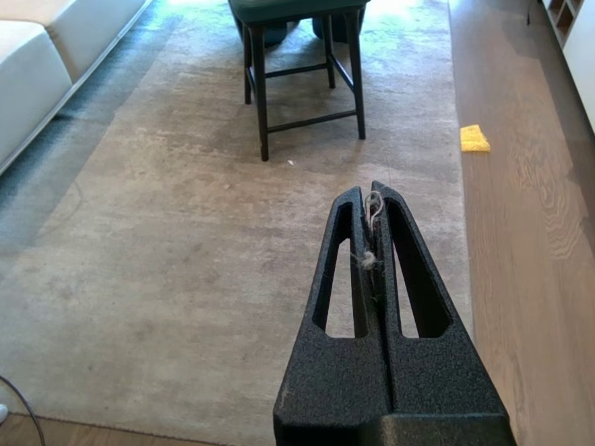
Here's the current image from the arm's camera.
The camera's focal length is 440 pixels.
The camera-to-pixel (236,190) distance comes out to 1.62 meters.
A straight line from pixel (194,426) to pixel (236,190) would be 0.81 meters long.
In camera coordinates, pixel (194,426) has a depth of 1.11 meters.
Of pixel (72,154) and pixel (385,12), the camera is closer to pixel (72,154).
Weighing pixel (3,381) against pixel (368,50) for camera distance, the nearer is pixel (3,381).
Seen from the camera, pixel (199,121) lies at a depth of 1.89 meters.
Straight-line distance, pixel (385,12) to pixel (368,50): 0.43 meters.
